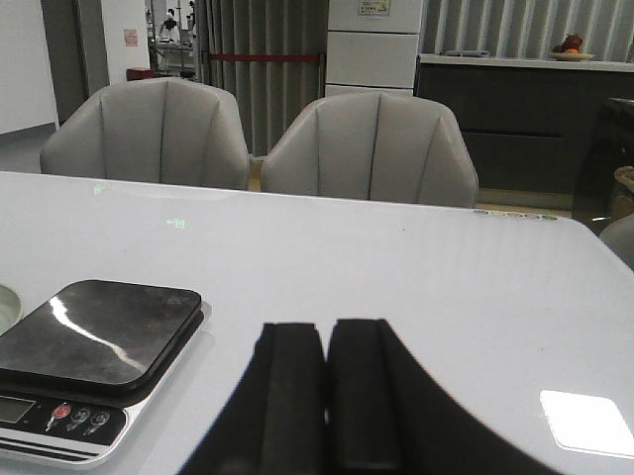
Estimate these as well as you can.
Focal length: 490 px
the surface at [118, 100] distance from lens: 47.9 in
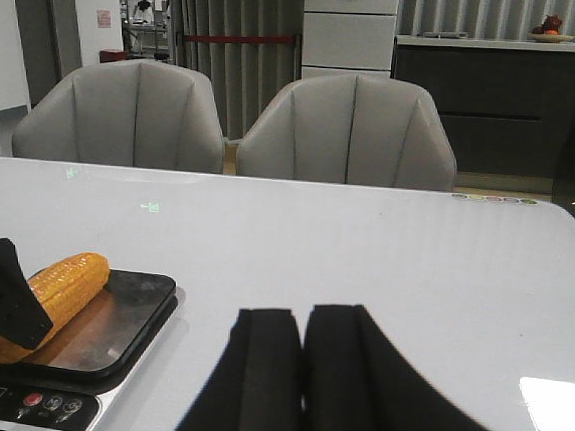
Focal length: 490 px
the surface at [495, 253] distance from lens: 25.5 in
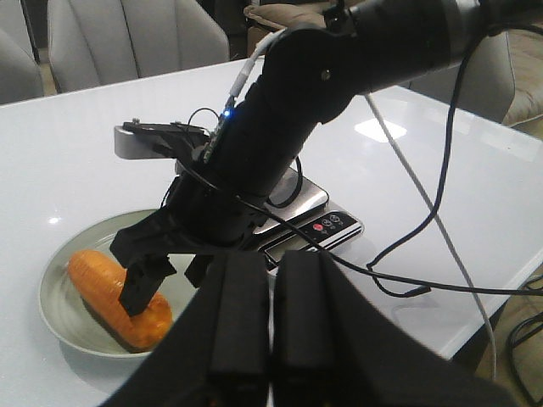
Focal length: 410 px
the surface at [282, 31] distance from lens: 10.3 in
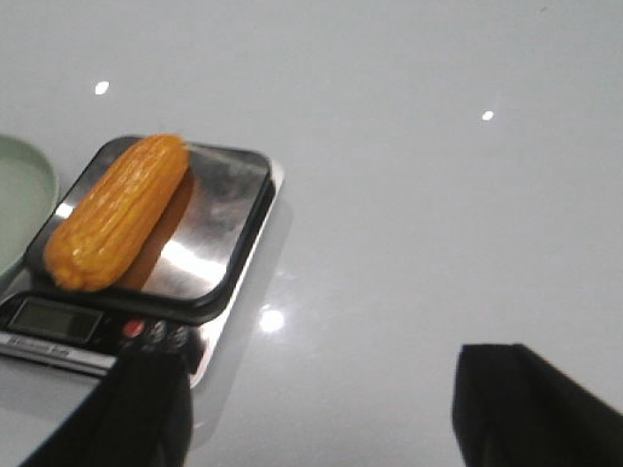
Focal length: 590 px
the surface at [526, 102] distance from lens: 20.7 in
